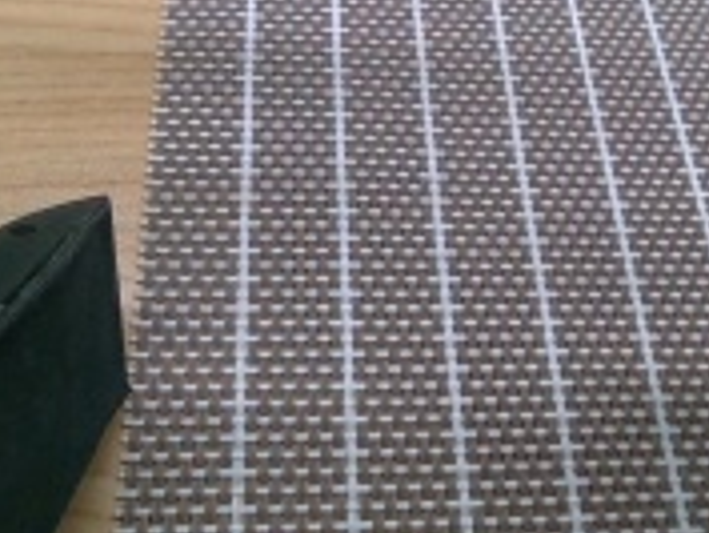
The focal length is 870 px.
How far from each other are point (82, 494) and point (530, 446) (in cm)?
5.0

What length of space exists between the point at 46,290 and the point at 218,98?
0.175ft

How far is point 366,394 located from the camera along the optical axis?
0.104 metres

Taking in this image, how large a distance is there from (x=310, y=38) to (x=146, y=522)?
70 mm

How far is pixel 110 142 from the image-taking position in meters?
0.117

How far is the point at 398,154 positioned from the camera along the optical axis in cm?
11.9

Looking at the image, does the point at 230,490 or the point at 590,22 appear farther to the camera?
the point at 590,22

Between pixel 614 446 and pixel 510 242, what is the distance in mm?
29

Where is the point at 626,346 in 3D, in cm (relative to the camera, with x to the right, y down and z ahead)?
(3.4, 1.0, 11.0)

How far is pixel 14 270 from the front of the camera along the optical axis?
7.5cm

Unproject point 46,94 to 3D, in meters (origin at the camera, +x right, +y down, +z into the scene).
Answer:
(-0.042, -0.024, 0.119)

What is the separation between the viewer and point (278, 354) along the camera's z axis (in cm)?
10.5

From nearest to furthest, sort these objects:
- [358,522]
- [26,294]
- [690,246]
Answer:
1. [26,294]
2. [358,522]
3. [690,246]

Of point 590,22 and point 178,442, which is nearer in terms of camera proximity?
point 178,442

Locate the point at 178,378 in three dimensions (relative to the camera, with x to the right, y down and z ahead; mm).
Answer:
(-20, 13, 103)

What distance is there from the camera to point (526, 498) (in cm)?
10.0

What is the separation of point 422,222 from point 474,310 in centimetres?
1.4

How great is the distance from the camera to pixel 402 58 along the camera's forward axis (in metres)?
0.127

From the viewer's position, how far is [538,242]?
11.5 centimetres

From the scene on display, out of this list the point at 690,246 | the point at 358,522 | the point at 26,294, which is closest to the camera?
the point at 26,294

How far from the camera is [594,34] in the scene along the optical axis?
0.436 ft

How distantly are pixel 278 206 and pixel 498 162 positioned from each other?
31 millimetres

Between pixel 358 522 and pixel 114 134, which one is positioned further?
pixel 114 134
